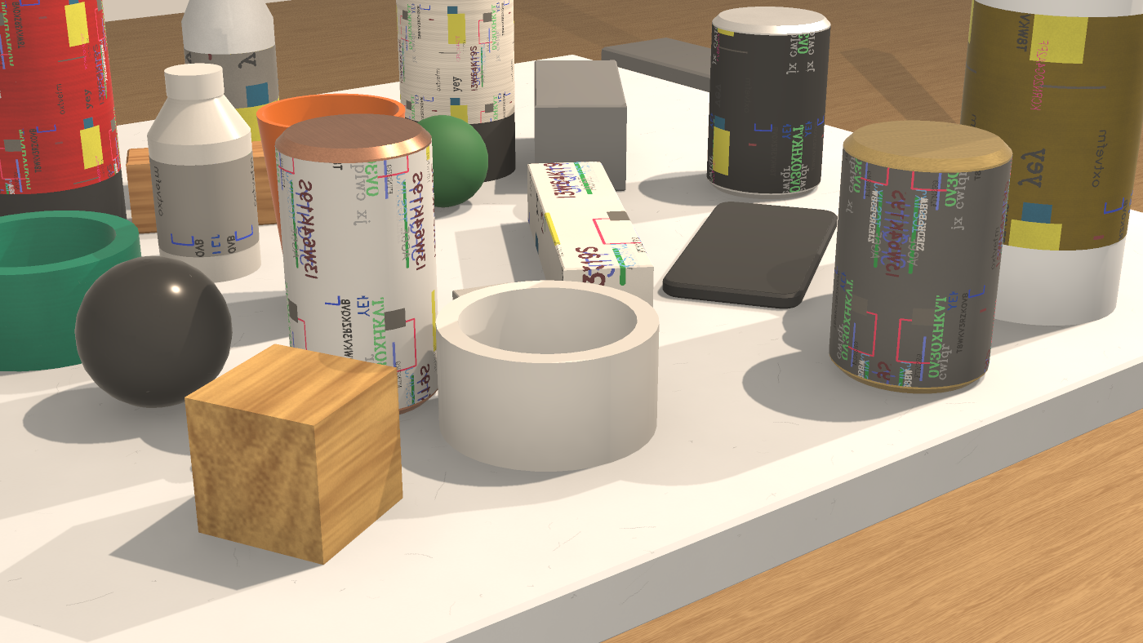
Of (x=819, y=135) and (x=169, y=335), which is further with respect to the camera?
(x=819, y=135)

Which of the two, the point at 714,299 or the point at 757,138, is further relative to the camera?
the point at 757,138

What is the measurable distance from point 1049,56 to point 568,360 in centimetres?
29.1

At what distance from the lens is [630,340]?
62.1 cm

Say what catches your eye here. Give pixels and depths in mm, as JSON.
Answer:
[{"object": "bottle", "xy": [204, 176], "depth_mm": 799}, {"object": "ball", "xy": [153, 331], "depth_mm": 635}]

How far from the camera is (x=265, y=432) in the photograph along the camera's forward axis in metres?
0.539

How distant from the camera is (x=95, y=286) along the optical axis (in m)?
0.650

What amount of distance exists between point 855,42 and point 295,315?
14.255ft

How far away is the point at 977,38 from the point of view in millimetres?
746

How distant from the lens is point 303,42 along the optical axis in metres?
4.793

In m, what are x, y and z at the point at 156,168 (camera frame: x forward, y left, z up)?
(0.805, 0.220, 0.081)

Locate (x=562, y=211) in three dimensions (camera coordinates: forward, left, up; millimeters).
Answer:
(819, 5, 59)

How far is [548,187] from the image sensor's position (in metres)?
0.861

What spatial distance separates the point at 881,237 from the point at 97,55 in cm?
45.0

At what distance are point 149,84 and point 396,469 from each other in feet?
12.756

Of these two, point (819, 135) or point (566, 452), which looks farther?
point (819, 135)

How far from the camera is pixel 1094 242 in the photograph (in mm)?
751

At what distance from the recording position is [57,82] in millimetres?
823
